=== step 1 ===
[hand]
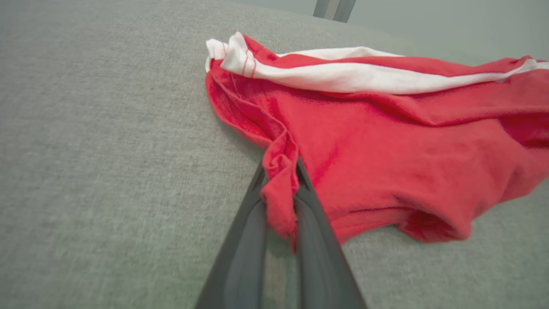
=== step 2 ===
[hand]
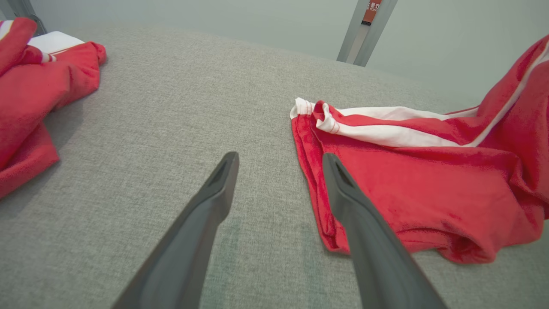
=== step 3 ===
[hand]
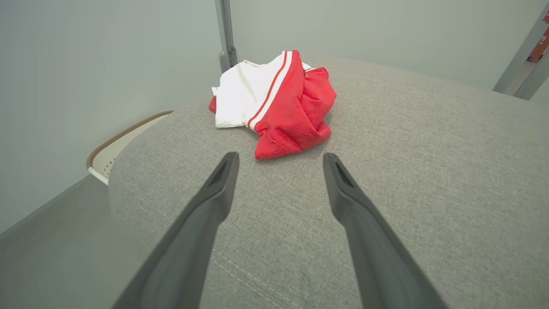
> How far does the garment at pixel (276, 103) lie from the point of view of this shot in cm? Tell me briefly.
Estimated at 24.0cm.
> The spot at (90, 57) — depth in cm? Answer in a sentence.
I'd estimate 47.2cm.
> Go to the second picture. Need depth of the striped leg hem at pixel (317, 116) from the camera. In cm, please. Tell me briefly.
Roughly 18.8cm.
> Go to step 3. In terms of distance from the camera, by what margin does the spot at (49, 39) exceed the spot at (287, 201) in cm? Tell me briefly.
Close to 20.4cm.
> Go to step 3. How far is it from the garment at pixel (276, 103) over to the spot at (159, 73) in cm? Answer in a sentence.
It comes to 56.0cm.
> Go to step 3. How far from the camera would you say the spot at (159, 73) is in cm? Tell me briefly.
Maybe 63.5cm.
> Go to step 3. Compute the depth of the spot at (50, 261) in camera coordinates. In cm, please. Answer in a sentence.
It's roughly 40.7cm from the lens.
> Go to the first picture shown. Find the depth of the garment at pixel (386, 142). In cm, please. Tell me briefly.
12.4cm, roughly.
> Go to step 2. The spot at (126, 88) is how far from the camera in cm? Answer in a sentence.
It's 20.4cm away.
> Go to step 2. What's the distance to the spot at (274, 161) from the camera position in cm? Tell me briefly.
17.2cm.
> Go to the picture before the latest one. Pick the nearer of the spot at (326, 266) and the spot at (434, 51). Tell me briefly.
the spot at (326, 266)
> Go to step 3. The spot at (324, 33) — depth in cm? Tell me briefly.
Maybe 72.4cm.
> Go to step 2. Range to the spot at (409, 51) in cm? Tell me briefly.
About 62.2cm from the camera.
